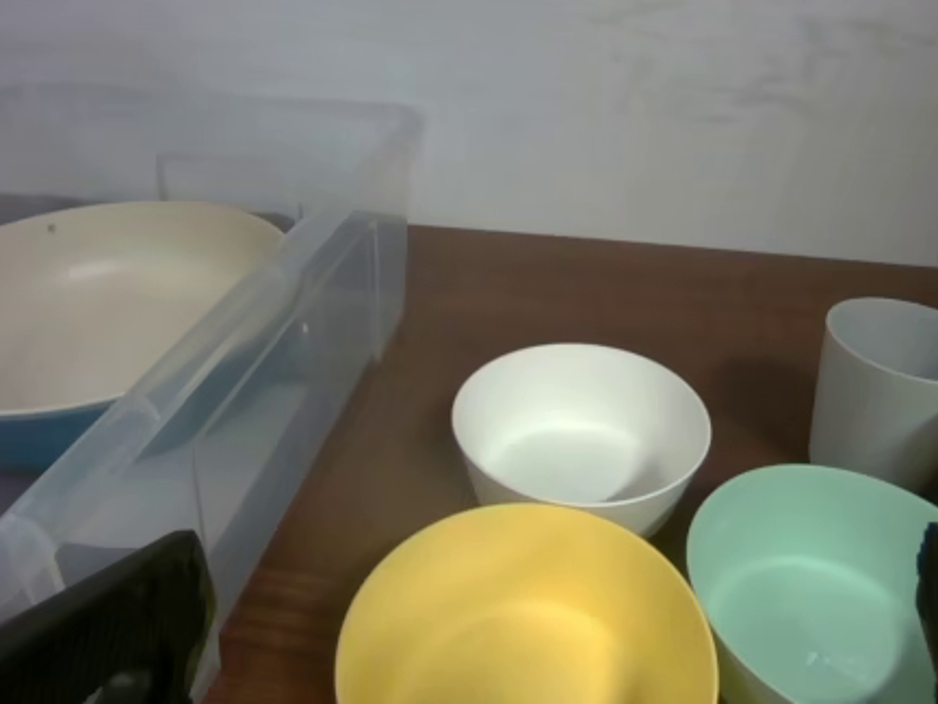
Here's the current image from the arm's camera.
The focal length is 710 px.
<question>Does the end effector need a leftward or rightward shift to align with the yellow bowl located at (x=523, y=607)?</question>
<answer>left</answer>
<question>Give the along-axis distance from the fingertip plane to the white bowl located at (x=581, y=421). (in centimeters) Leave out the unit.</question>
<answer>25.0</answer>
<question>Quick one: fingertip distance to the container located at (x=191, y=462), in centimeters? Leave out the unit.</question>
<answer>16.4</answer>
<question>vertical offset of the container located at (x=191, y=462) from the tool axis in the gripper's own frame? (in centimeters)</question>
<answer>down 6.1</answer>
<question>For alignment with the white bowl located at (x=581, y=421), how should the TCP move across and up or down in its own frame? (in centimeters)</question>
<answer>right 1.6, then down 14.1</answer>
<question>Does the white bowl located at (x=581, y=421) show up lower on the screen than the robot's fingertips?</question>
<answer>no</answer>
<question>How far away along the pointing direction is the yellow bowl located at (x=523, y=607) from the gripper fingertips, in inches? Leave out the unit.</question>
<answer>5.2</answer>
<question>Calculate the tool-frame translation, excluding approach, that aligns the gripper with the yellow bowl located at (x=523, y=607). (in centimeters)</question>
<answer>left 1.1, then down 15.2</answer>
